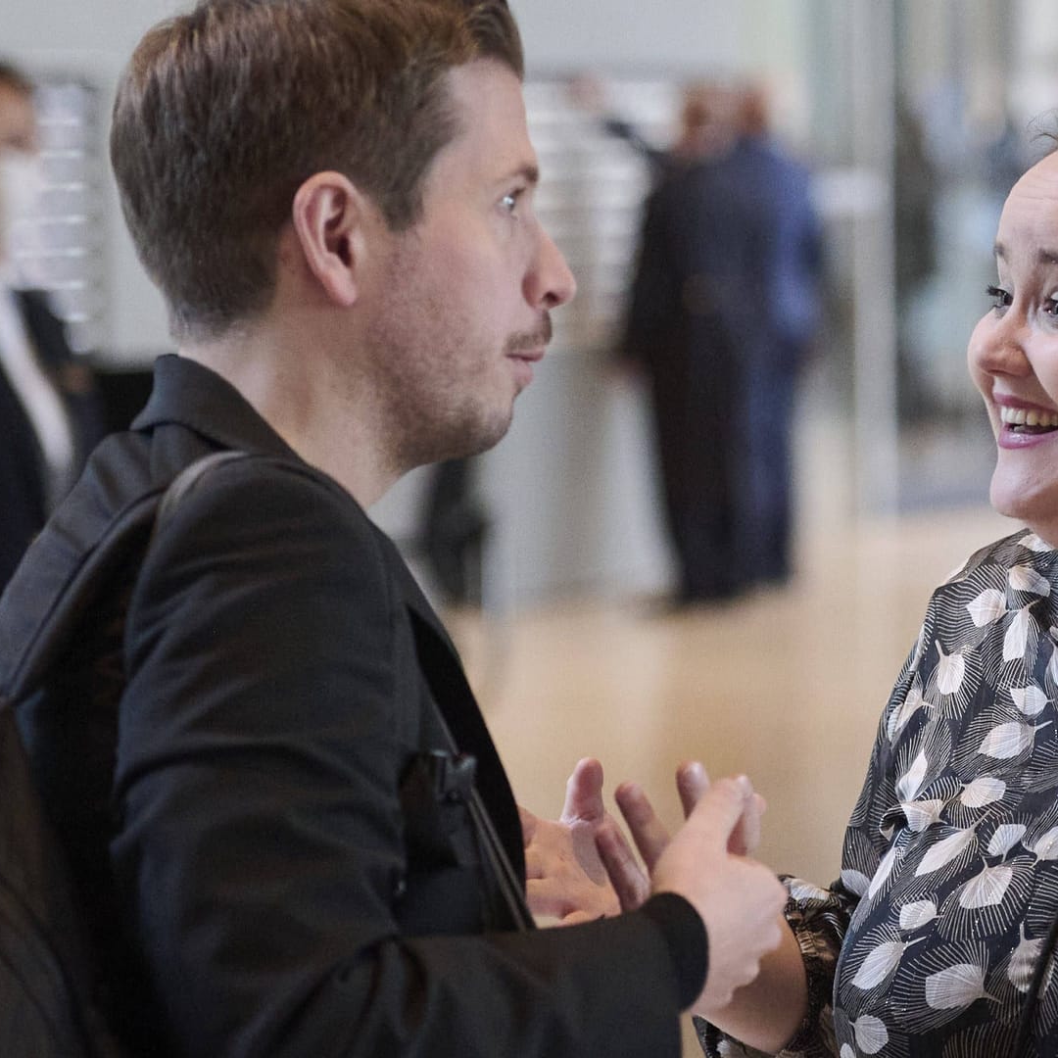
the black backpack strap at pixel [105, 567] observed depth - 1.64 meters.
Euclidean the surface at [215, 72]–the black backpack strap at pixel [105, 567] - 0.30 meters.
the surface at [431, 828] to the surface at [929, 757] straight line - 0.60 meters.
